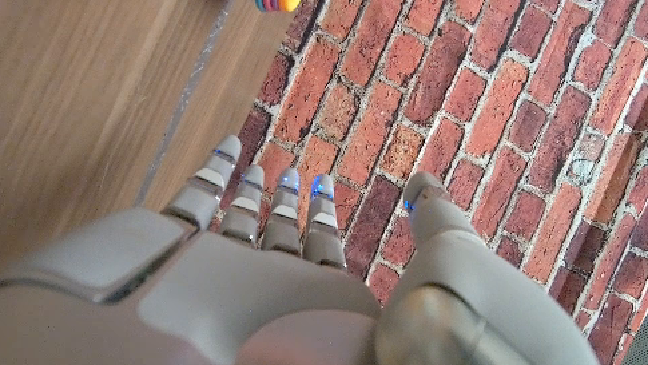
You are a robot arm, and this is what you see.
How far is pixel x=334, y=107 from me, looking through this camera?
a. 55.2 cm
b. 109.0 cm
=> a. 55.2 cm
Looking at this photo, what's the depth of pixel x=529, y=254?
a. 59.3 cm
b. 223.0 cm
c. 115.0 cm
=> a. 59.3 cm
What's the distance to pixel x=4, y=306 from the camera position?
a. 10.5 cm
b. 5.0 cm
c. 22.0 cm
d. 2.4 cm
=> b. 5.0 cm
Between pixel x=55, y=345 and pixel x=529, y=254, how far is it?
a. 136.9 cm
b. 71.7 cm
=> b. 71.7 cm
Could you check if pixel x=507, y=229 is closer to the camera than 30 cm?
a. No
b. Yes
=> a. No
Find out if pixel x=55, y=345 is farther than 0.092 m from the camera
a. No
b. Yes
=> a. No
